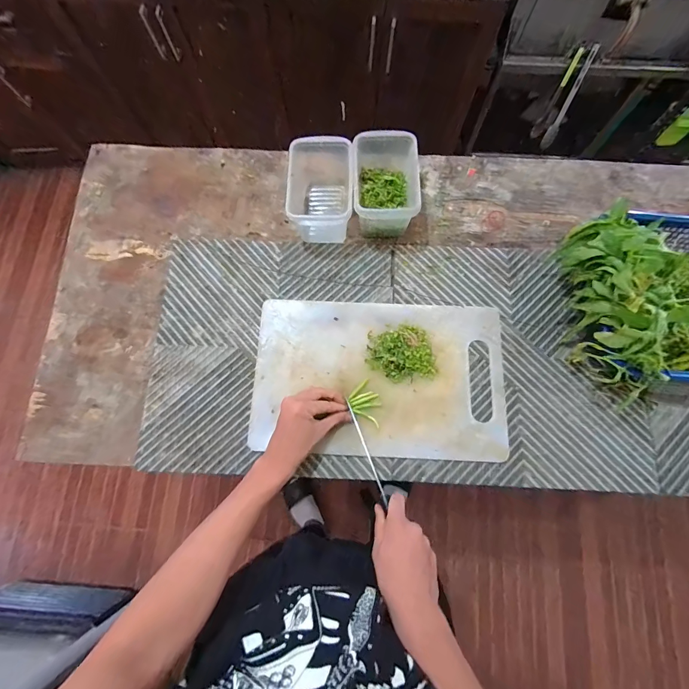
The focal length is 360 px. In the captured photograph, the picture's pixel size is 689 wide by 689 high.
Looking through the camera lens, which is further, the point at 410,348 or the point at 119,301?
the point at 119,301

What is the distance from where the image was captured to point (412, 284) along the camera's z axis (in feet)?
2.035

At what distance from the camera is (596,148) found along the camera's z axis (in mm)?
1344

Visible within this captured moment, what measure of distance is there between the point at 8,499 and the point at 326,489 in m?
1.235

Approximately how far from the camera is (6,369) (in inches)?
60.08

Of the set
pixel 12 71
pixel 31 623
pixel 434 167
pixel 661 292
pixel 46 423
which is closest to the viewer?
pixel 661 292

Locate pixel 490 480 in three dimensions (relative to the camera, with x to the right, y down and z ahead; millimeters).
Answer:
(219, 204, 535)

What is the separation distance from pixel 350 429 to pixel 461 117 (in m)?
1.255

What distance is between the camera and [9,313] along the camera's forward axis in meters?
1.569

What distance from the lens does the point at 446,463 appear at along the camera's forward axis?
546mm

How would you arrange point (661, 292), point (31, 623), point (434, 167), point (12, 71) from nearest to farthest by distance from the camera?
point (661, 292) → point (434, 167) → point (31, 623) → point (12, 71)

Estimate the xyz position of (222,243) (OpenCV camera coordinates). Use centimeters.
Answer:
(-22.2, -18.3, 65.0)

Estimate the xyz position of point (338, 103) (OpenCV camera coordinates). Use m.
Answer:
(-0.020, -0.864, 1.283)

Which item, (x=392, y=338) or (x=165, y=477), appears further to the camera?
(x=165, y=477)

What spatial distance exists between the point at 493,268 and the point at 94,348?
69.8 cm

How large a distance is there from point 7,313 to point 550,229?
6.793 feet

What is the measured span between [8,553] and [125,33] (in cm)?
186.9

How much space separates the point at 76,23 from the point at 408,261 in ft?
4.472

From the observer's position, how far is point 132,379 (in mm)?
598

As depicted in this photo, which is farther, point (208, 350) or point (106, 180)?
point (106, 180)

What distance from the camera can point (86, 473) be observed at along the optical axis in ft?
4.676

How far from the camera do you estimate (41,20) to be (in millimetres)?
1103

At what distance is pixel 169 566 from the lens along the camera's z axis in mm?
396
